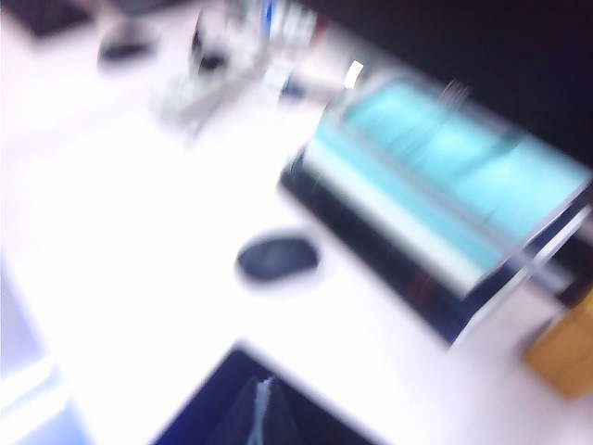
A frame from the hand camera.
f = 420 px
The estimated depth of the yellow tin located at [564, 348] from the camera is 0.36 m.
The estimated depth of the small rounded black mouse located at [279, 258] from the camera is 0.47 m.
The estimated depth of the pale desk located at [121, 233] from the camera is 0.53 m.
